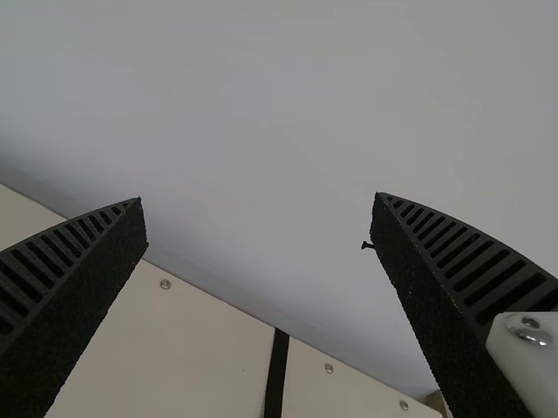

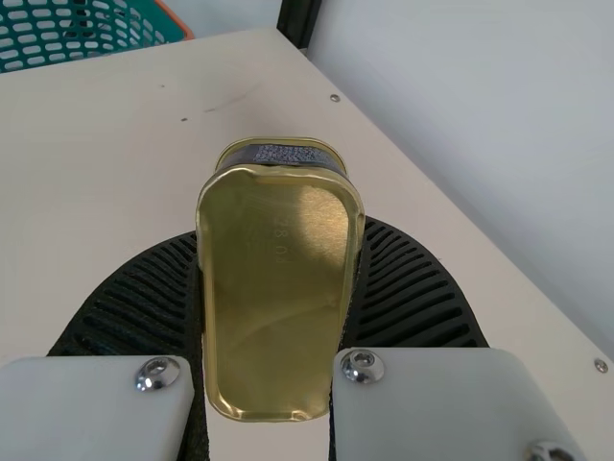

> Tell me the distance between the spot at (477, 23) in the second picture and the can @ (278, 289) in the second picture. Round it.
17 inches.
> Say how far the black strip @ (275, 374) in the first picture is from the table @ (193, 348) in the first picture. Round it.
4 inches.
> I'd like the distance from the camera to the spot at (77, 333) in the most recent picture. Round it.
3 inches.
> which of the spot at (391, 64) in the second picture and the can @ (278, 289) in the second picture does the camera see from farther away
The spot at (391, 64) in the second picture.
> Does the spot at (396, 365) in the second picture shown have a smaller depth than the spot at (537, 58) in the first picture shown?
Yes.
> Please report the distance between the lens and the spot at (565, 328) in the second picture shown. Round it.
16 inches.
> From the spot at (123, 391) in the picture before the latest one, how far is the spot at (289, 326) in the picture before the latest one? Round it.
10 inches.
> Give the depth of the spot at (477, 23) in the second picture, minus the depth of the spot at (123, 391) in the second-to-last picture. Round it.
3 inches.
